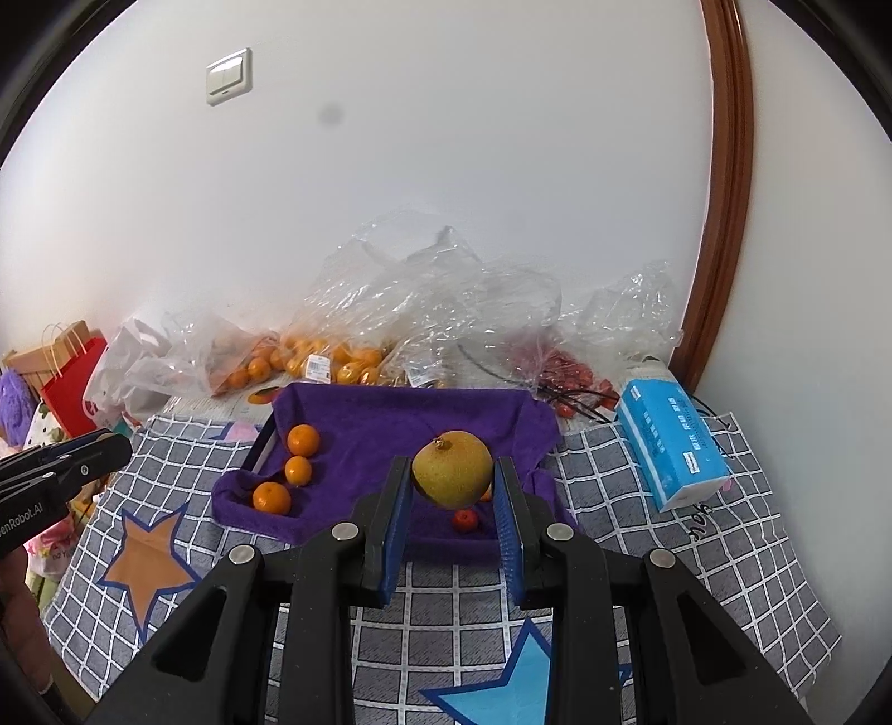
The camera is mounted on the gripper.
Compared with the blue tissue pack, the yellow pear is, in distance from the camera, closer.
Horizontal move in the image needed to bring the yellow pear to the blue tissue pack: right.
